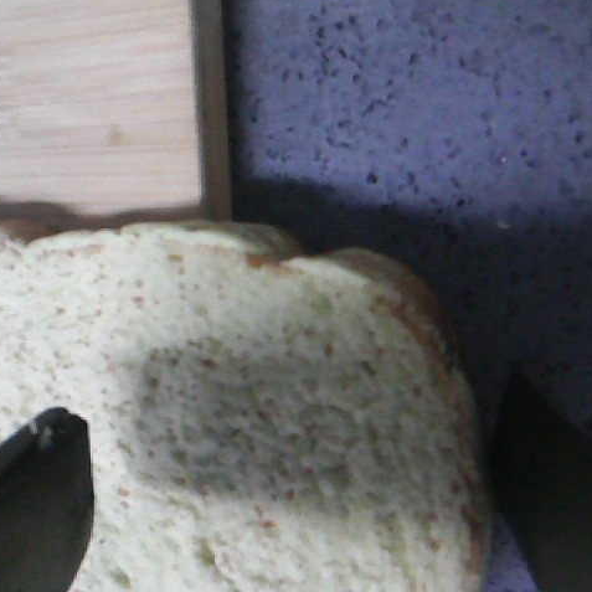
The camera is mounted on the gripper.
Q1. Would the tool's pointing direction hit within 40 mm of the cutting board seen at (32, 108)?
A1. no

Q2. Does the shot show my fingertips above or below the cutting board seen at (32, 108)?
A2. below

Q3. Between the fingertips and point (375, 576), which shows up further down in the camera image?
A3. point (375, 576)

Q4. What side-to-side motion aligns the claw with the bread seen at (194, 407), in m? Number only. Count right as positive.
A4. -0.022

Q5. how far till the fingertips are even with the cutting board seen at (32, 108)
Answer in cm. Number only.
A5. 6.7

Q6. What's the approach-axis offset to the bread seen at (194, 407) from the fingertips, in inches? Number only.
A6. 1.0

